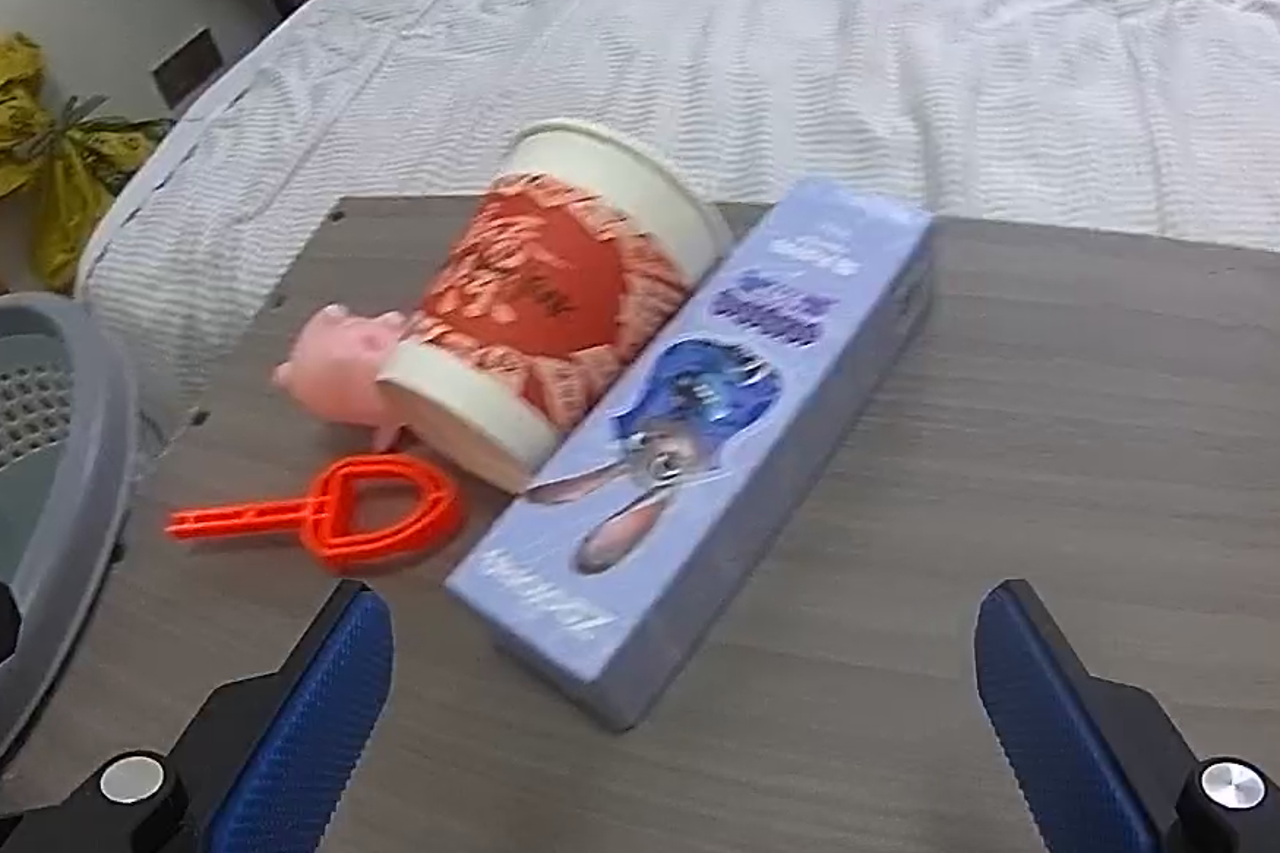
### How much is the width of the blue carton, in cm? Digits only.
5.2

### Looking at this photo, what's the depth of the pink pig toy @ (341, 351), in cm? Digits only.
24.3

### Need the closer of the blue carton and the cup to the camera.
blue carton

